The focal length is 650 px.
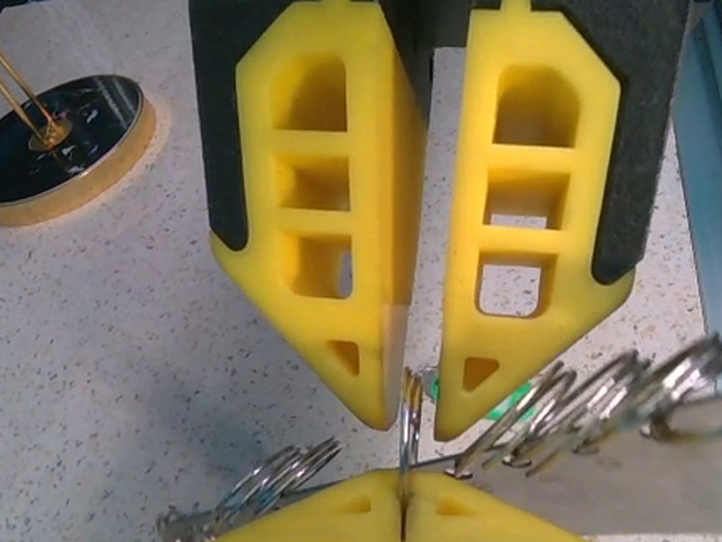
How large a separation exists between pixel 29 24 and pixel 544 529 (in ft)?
2.712

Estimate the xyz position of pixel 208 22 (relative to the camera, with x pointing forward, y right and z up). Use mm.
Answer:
(89, -21, 34)

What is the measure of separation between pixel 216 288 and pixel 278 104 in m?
0.304

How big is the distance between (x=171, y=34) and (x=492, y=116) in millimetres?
608

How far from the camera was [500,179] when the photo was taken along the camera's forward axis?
0.290ft

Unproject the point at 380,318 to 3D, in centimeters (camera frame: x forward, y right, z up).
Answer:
(9.5, 0.3, -0.7)

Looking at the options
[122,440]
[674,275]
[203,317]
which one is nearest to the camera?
[674,275]

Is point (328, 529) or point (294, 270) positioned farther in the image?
point (294, 270)

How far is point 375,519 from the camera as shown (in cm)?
7.6

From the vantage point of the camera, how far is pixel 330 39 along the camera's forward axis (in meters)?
0.086

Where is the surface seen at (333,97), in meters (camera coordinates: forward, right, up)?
(0.097, -0.004, 0.026)

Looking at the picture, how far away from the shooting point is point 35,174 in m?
0.485

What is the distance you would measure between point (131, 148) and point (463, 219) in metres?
0.451

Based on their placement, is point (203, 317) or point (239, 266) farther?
point (203, 317)

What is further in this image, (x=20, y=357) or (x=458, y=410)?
(x=20, y=357)

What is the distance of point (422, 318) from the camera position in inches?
12.92

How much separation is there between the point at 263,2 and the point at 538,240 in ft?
0.160

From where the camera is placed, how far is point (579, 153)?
0.082 metres

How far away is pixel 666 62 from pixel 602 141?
0.012 metres

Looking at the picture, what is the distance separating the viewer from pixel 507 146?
0.084 metres

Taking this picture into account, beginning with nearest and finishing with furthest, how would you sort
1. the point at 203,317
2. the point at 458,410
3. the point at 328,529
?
the point at 328,529 < the point at 458,410 < the point at 203,317

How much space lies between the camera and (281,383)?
32.8cm

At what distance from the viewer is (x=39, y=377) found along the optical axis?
14.94 inches
